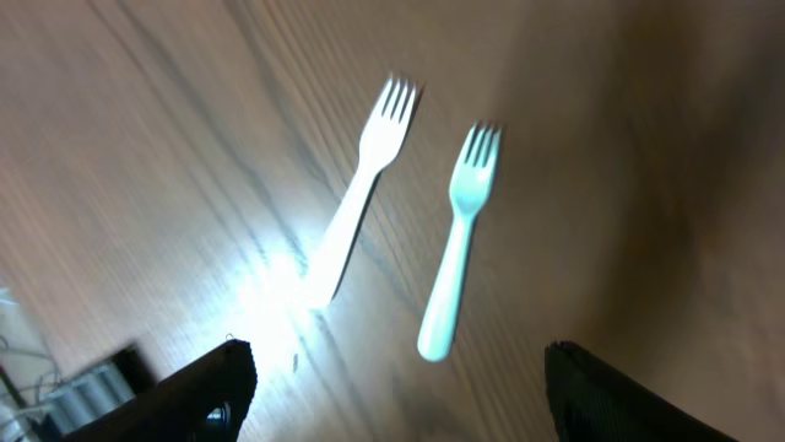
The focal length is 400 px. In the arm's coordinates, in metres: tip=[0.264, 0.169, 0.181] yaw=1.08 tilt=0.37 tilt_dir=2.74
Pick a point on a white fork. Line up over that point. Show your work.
White fork: at (385, 129)
Spot straight below the gripper: (402, 247)
Error right in the picture: about -0.012 m
Error up in the picture: about 0.081 m
Picture right, in the arm's axes = (cos(yaw), sin(yaw)) = (cos(1.08), sin(1.08)) = (0.471, 0.882)
Picture up, in the arm's axes = (-sin(yaw), cos(yaw)) = (-0.882, 0.471)
Move = error right * picture right + error up * picture up = -0.012 * (0.471, 0.882) + 0.081 * (-0.882, 0.471) = (-0.077, 0.028) m
Goal = tip + move = (0.264, 0.169) + (-0.077, 0.028) = (0.187, 0.197) m
Length of the move = sqrt((-0.077)^2 + 0.028^2) = 0.082 m
Lined up to begin with (within 0.02 m)? 0.082 >= 0.02, so no
